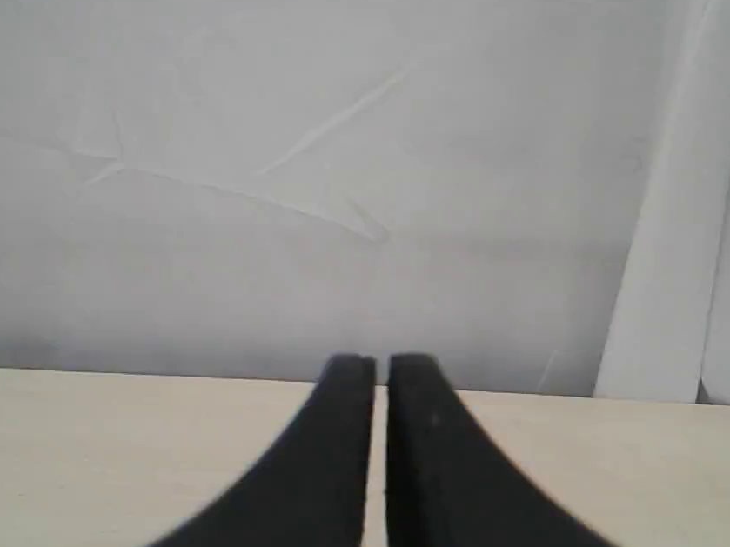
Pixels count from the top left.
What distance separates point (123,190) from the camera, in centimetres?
68.4 centimetres
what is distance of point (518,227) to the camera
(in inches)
27.5 inches
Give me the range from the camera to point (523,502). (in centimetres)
7.7 centimetres
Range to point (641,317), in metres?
0.710 metres
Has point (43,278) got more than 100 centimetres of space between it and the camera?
no
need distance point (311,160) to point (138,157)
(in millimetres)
149 millimetres
